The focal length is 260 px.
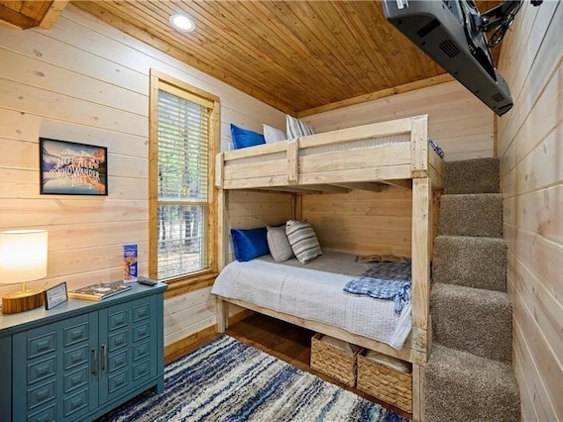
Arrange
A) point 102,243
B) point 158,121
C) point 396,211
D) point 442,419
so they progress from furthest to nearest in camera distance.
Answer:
point 396,211, point 158,121, point 102,243, point 442,419

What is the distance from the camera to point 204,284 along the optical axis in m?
2.52

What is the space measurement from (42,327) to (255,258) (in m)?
1.67

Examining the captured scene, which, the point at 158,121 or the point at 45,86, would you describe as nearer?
the point at 45,86

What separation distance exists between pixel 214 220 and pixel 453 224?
2113 millimetres

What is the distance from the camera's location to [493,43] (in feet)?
2.96

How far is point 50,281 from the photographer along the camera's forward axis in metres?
1.63

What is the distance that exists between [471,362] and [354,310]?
2.27 feet

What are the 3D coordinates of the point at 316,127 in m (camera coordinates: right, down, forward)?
(0.50, -1.16, 3.58)

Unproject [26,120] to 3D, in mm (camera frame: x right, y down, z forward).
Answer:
(-1450, -517, 1552)

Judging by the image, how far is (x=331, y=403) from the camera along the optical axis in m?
1.66

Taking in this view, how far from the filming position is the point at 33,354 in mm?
1286

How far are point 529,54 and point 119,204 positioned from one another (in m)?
2.52

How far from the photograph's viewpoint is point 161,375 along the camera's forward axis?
177cm

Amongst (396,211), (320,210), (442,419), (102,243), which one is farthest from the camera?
(320,210)

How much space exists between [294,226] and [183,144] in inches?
53.1

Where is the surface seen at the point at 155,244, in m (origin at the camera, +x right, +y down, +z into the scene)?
(-1.02, 0.27, 2.15)

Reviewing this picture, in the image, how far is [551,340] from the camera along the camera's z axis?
0.75 m

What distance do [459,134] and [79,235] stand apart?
132 inches

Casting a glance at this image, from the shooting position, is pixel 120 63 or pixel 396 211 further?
pixel 396 211

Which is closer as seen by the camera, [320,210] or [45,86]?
[45,86]

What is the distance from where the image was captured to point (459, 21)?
0.67m

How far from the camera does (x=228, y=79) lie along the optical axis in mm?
2720
